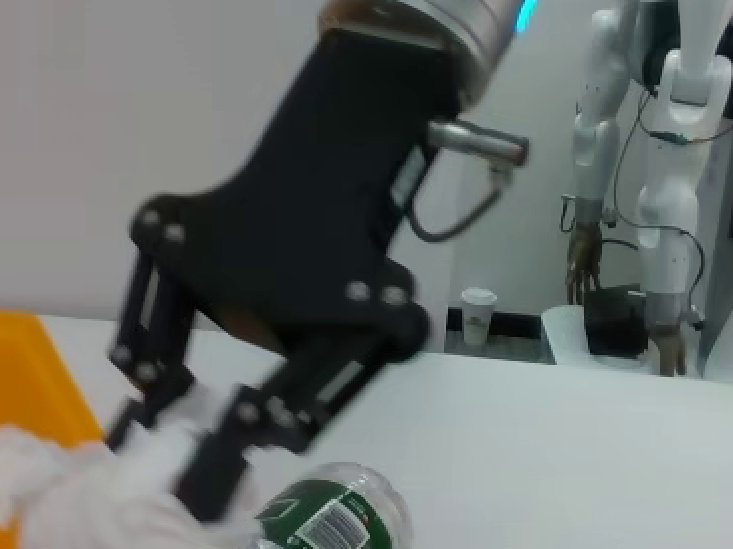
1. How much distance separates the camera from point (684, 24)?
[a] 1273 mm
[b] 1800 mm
[b]
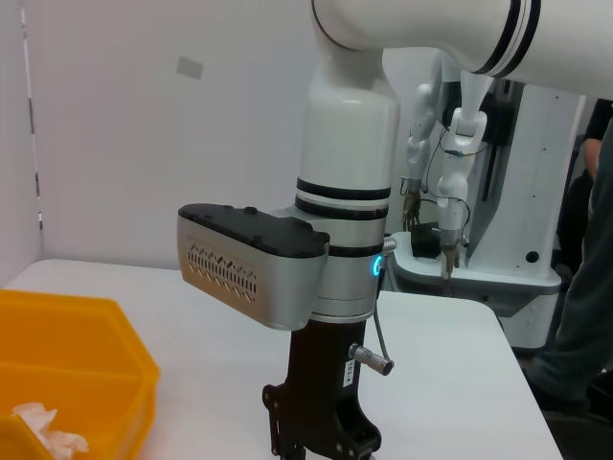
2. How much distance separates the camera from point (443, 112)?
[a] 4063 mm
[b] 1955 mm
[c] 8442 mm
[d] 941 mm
[b]
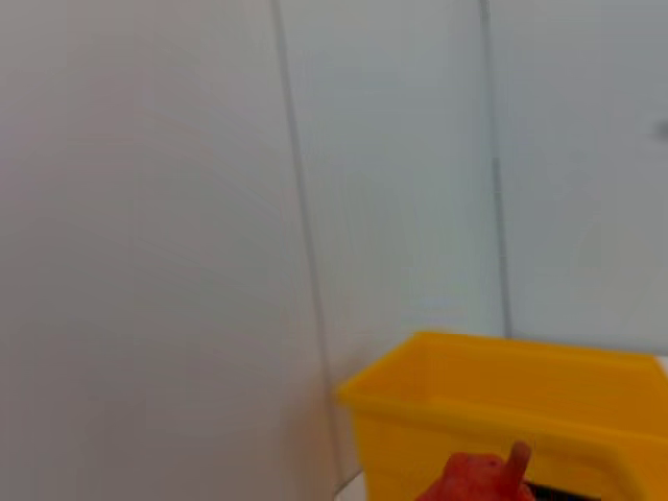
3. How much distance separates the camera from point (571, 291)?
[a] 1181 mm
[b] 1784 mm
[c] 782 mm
[c]
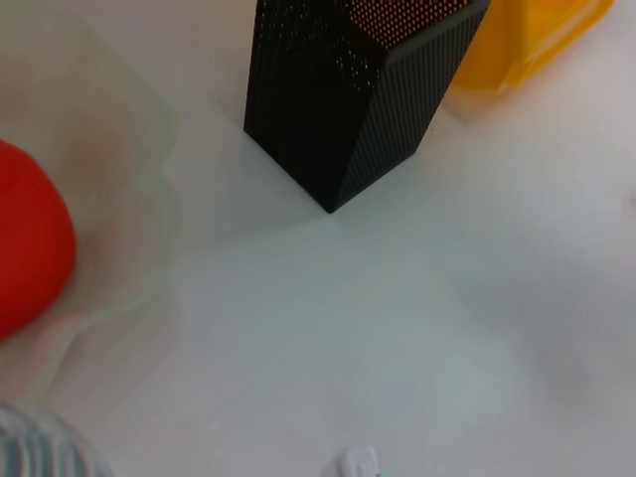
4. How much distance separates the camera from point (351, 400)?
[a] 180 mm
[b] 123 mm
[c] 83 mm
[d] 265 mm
[d]
